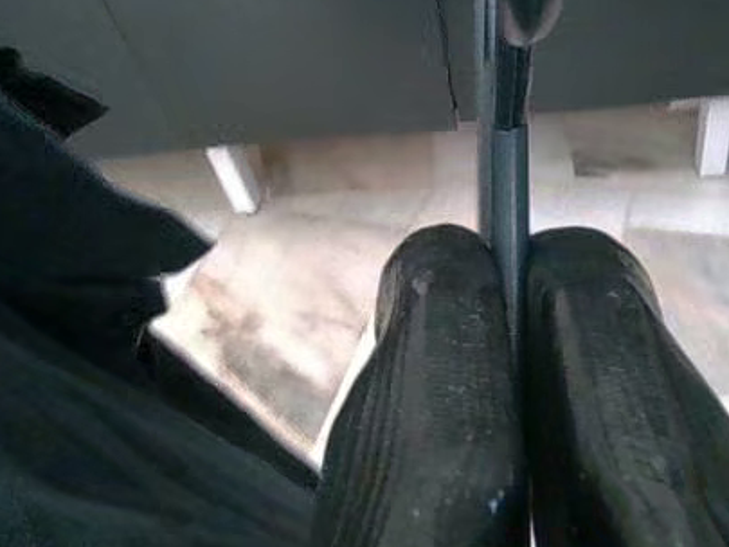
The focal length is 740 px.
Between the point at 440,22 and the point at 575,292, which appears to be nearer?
the point at 575,292

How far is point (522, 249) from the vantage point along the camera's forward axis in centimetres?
8.4

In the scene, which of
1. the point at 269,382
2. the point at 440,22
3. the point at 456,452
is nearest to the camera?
the point at 456,452

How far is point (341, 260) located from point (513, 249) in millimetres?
968

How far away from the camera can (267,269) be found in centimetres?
106.8

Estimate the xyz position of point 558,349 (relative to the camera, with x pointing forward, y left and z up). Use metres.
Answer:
(0.066, -0.018, -0.007)

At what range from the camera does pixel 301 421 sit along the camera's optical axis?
90.9 cm

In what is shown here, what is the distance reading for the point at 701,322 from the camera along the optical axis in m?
0.857

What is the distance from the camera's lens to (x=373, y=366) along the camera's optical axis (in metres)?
0.072

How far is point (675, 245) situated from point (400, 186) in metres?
0.417

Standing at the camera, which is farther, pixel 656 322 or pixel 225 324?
pixel 225 324

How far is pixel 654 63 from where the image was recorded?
0.776m

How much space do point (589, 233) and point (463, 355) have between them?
0.027 m

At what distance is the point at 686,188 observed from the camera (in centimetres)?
98.6

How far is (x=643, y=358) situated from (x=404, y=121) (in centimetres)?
83.9

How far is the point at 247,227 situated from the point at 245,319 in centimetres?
17.2

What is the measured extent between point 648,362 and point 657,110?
114.9cm

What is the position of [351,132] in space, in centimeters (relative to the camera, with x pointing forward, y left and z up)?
(90.1, 1.5, 17.6)

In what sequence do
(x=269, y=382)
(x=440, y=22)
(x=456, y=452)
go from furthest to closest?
(x=269, y=382) → (x=440, y=22) → (x=456, y=452)

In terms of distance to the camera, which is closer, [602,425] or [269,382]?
[602,425]

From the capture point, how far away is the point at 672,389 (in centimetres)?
6.0

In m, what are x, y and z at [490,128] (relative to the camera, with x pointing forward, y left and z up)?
(0.087, -0.015, 0.018)

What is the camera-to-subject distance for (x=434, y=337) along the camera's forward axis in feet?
0.223
